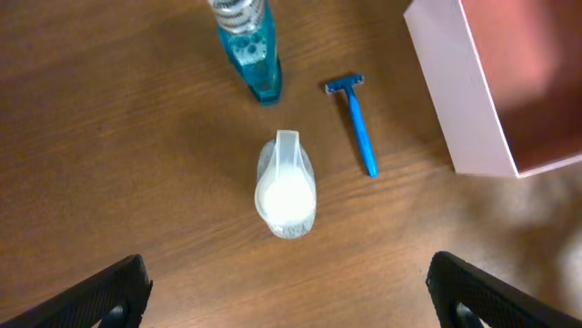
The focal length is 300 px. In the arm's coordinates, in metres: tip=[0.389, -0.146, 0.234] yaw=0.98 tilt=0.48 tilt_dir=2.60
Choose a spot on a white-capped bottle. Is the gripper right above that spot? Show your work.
White-capped bottle: at (285, 189)
Where the gripper would land: (293, 224)
Error right in the image: about -0.004 m
Error up in the image: about 0.022 m
Image right, in the arm's axes = (cos(yaw), sin(yaw)) = (cos(0.98), sin(0.98)) = (0.557, 0.830)
Image up, in the arm's axes = (-sin(yaw), cos(yaw)) = (-0.830, 0.557)
Move = error right * image right + error up * image up = -0.004 * (0.557, 0.830) + 0.022 * (-0.830, 0.557) = (-0.020, 0.009) m
New position = tip + move = (0.389, -0.146) + (-0.020, 0.009) = (0.369, -0.137) m
Distance to move = sqrt((-0.020)^2 + 0.009^2) = 0.022 m
Lined up (within 0.02 m)? 0.022 >= 0.02, so no
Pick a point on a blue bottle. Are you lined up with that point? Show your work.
Blue bottle: at (249, 50)
Where the gripper would land: (293, 224)
Error right in the image: about -0.031 m
Error up in the image: about 0.114 m
Image right, in the arm's axes = (cos(yaw), sin(yaw)) = (cos(0.98), sin(0.98)) = (0.557, 0.830)
Image up, in the arm's axes = (-sin(yaw), cos(yaw)) = (-0.830, 0.557)
Move = error right * image right + error up * image up = -0.031 * (0.557, 0.830) + 0.114 * (-0.830, 0.557) = (-0.112, 0.038) m
New position = tip + move = (0.389, -0.146) + (-0.112, 0.038) = (0.277, -0.108) m
Distance to move = sqrt((-0.112)^2 + 0.038^2) = 0.118 m
Lined up (within 0.02 m)? 0.118 >= 0.02, so no
